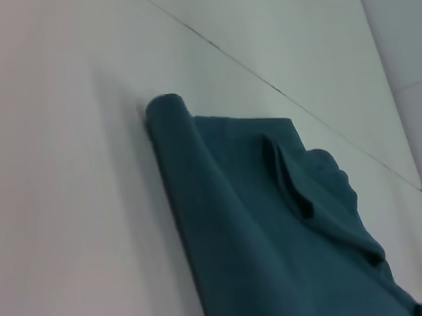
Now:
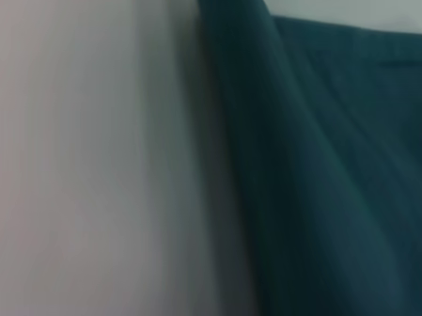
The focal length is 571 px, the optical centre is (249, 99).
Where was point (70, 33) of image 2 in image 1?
[78, 131]
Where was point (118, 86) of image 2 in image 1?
[105, 161]
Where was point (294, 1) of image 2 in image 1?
[190, 100]
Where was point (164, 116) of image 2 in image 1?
[130, 177]
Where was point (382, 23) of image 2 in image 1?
[244, 109]
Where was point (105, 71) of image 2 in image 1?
[97, 152]
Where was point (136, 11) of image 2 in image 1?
[107, 115]
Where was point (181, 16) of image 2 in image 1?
[131, 116]
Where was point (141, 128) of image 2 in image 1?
[119, 184]
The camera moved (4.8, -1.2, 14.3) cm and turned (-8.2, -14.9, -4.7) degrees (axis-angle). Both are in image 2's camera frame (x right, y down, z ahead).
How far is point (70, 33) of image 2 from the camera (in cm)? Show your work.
Same point in image 1: (78, 131)
Lens distortion: small
Without the rotation = (78, 131) rotated by (8.2, 14.9, 4.7) degrees = (232, 41)
Disparity in x = 232 − 70 = 162 px
Pixels from centre = 232 − 249 = -17 px
Depth = (focal length × move right − pixels from centre × move ahead) / disparity = (571 × 4.8 − (-17) × 14.3) / 162 = (2740.8 − (-243.1)) / 162 = 2983.9 / 162 = 18.4 cm
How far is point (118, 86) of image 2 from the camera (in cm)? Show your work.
Same point in image 1: (105, 161)
Lens distortion: small
Without the rotation = (105, 161) rotated by (8.2, 14.9, 4.7) degrees = (256, 72)
Disparity in x = 256 − 118 = 138 px
Pixels from centre = 256 − 249 = 7 px
Depth = (focal length × move right − pixels from centre × move ahead) / disparity = (571 × 4.8 − 7 × 14.3) / 138 = (2740.8 − 100.1) / 138 = 2640.7 / 138 = 19.1 cm
